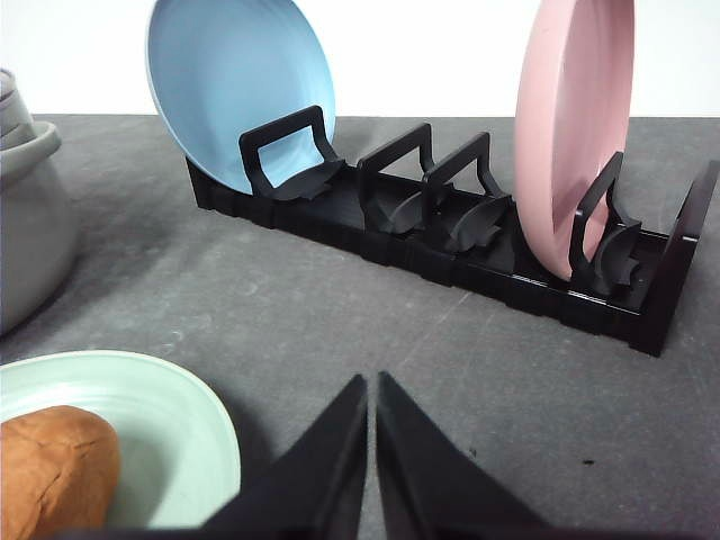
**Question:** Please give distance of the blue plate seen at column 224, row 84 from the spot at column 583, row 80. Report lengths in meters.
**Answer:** 0.301 meters

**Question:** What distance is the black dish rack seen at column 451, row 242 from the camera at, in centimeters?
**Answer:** 36.5 centimeters

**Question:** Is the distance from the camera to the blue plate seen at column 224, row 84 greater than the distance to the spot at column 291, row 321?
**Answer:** yes

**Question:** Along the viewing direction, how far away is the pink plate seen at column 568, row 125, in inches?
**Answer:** 13.8 inches

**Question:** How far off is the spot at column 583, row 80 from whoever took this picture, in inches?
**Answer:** 13.9 inches

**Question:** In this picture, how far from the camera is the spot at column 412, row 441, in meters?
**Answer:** 0.090 meters

